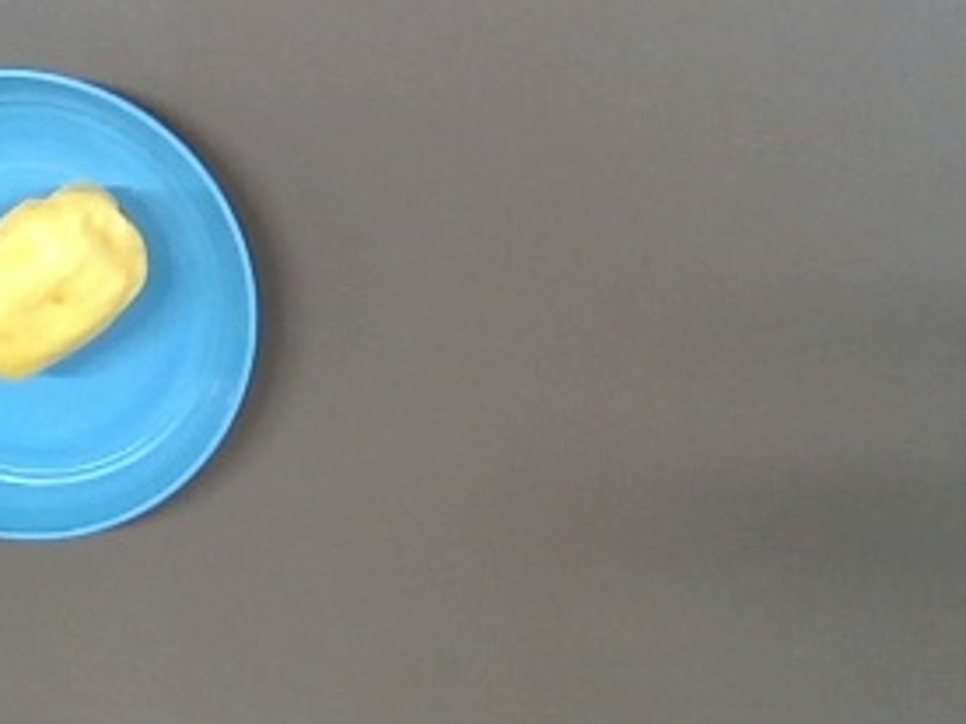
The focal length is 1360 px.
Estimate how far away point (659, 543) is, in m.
0.583
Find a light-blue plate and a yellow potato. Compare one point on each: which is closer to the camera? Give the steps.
Light-blue plate: at (71, 452), depth ≈ 58.6 cm
Yellow potato: at (54, 271), depth ≈ 52.3 cm
Comparison: 52.3 < 58.6
Answer: yellow potato
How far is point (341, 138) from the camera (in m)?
0.559
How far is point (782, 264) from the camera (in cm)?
55.8
